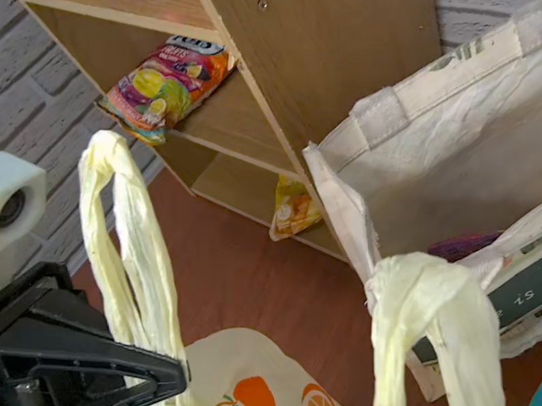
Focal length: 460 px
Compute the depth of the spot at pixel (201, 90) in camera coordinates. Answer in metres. 0.566 m
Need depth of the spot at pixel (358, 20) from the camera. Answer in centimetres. 43.0 cm
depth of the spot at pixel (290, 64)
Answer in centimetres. 38.6 cm
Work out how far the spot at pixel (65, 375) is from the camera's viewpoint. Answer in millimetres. 261 mm
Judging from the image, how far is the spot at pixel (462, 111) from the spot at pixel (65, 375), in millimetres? 315 mm
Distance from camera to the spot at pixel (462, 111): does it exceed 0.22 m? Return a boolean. true
